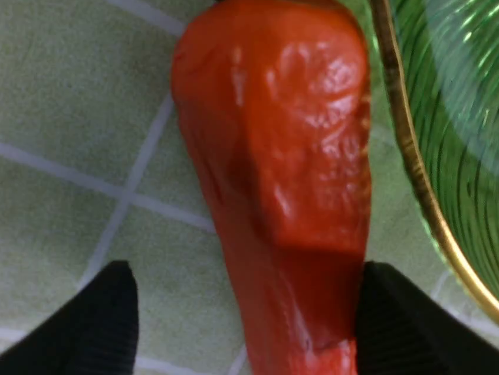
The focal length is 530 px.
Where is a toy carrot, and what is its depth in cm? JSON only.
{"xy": [276, 126], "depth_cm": 9.2}
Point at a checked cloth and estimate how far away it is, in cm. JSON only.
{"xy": [5, 97], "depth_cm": 11.2}
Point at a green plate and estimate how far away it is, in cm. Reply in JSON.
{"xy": [407, 139], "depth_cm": 10.3}
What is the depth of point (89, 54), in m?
0.115
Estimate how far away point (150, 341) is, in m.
0.136
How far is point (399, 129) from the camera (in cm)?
10.3
